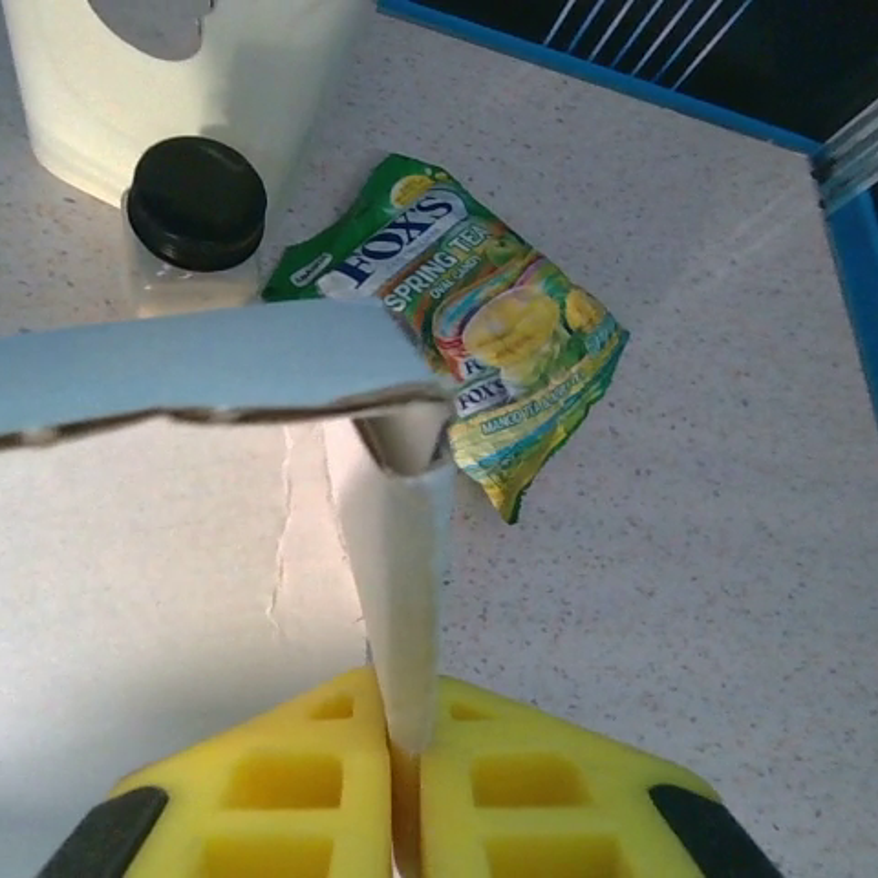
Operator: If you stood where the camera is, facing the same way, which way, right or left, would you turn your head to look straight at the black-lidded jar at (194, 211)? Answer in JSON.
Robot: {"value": "left"}
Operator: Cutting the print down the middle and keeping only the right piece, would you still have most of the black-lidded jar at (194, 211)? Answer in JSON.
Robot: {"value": "no"}
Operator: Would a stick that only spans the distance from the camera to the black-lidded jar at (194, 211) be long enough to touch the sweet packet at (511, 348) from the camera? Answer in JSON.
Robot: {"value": "no"}
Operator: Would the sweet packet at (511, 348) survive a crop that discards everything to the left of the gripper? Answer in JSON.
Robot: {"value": "yes"}
